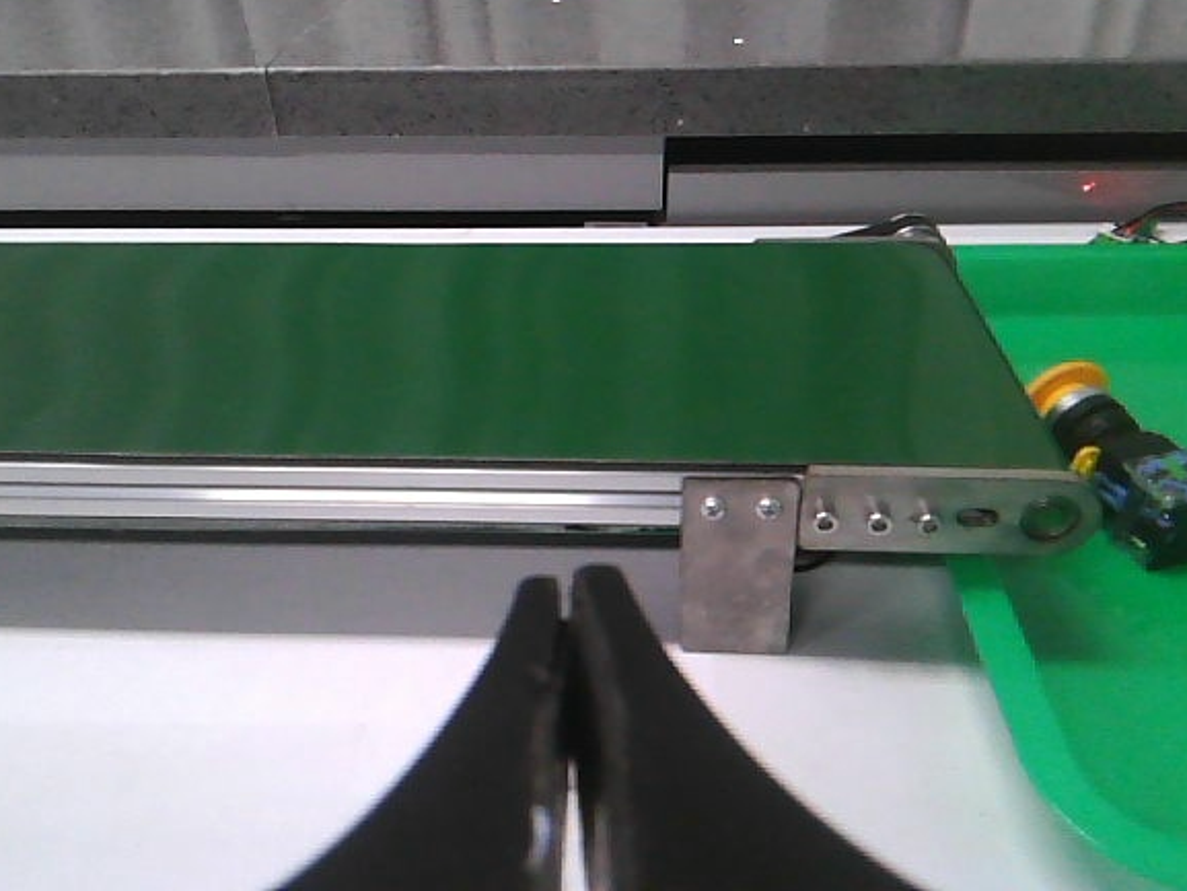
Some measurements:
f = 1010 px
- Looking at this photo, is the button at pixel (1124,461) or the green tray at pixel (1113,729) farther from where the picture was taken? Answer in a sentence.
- Comparing the button at pixel (1124,461) with the green tray at pixel (1113,729), the object at greater depth is the button.
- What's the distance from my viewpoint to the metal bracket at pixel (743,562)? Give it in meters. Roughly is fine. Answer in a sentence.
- The metal bracket at pixel (743,562) has a depth from the camera of 0.30 meters.
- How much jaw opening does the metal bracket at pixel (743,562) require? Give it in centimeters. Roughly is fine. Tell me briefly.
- The metal bracket at pixel (743,562) measures 3 centimeters across.
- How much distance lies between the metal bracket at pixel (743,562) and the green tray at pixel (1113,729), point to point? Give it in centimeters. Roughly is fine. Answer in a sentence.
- The metal bracket at pixel (743,562) and the green tray at pixel (1113,729) sit about 11 centimeters from each other.
